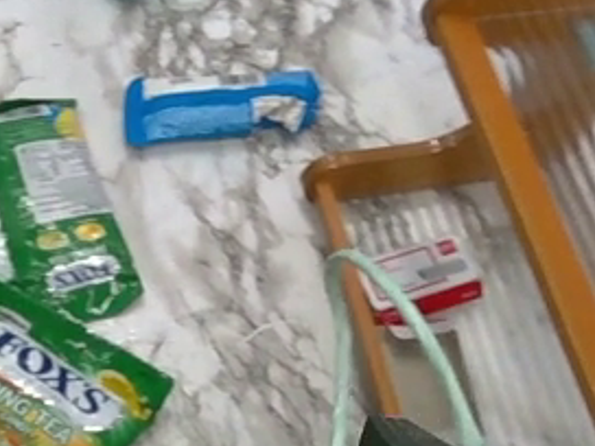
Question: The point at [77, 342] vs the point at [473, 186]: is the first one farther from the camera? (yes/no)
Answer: no

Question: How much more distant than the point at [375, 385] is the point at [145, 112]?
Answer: 8.8cm.

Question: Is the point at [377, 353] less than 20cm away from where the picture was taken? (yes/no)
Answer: no

